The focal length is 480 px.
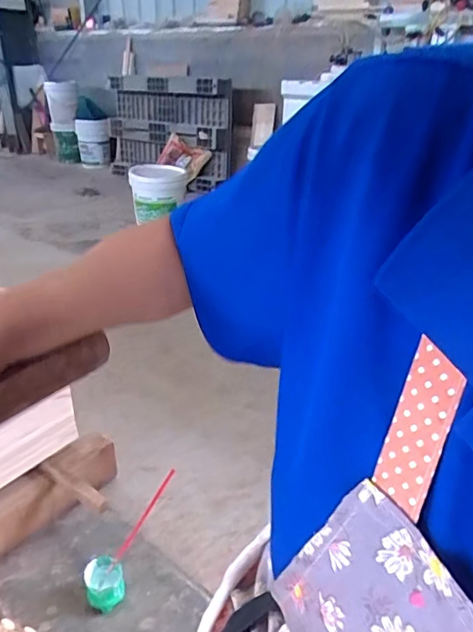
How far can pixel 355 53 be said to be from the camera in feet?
6.093

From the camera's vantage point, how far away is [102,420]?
114.3 centimetres

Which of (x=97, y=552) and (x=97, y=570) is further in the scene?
(x=97, y=552)

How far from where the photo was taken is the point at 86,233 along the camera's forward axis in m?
2.777

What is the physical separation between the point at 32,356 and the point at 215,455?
897mm

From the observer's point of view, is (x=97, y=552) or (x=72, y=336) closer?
(x=72, y=336)

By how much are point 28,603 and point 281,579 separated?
0.762 meters

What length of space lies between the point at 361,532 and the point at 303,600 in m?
0.051

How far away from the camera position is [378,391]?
0.219 metres

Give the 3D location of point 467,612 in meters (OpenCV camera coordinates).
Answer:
(0.085, 0.110, 0.177)

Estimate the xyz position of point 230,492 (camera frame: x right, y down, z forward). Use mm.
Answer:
(-13, 386, 1052)

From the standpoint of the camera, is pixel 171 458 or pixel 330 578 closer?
pixel 330 578

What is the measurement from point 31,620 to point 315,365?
32.36 inches

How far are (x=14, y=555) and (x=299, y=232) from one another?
92.9 centimetres

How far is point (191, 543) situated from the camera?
93.8cm

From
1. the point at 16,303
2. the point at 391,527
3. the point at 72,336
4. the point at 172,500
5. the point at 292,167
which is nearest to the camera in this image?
the point at 391,527

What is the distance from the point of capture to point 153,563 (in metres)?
0.901

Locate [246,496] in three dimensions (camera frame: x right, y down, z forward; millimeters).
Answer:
(22, 389, 1033)

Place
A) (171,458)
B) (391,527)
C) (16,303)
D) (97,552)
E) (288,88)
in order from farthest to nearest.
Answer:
(288,88) → (171,458) → (97,552) → (16,303) → (391,527)

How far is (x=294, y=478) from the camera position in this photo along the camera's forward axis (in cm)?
25.3

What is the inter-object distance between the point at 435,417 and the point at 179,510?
0.920 m

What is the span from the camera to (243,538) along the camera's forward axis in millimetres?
936

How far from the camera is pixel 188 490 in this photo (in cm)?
106.6
